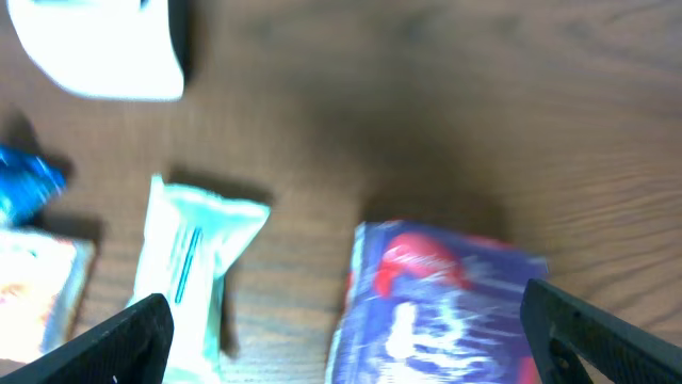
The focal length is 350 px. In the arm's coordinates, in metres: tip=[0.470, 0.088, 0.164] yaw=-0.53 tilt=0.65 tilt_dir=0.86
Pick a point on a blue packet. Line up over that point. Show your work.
Blue packet: at (32, 180)
Where the gripper would land: (308, 282)
Offset right in the picture ≈ -0.188 m
Offset up in the picture ≈ 0.067 m
Picture right, in the arm's axes = (cos(yaw), sin(yaw)) = (cos(-0.53), sin(-0.53)) = (0.863, -0.506)
Picture up, in the arm's axes = (-sin(yaw), cos(yaw)) = (0.506, 0.863)
Move = offset right × picture right + offset up × picture up = -0.188 × (0.863, -0.506) + 0.067 × (0.506, 0.863) = (-0.128, 0.153) m
Target = tip + move = (0.470, 0.088) + (-0.128, 0.153) = (0.342, 0.241) m
Length of the move = √((-0.128)² + 0.153²) = 0.199 m
Lined up before the move (within 0.02 m)? 0.199 ≥ 0.02, so no
